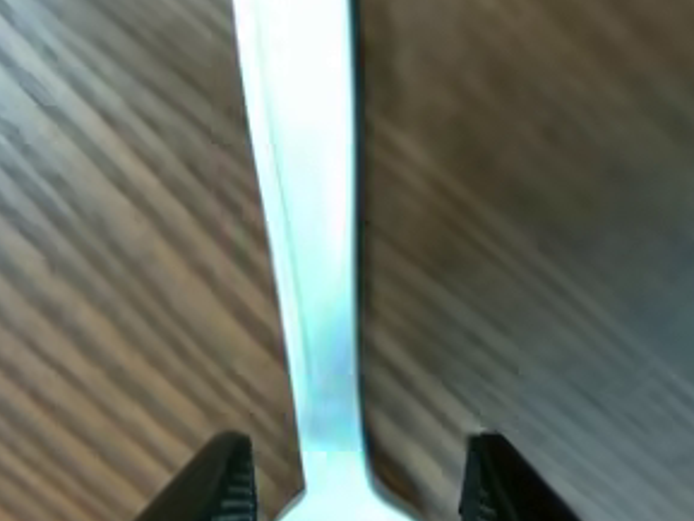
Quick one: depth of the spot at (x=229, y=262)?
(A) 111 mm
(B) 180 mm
A
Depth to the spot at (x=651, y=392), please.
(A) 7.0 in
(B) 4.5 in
B
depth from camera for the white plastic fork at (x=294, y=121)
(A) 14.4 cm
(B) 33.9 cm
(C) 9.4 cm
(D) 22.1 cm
C
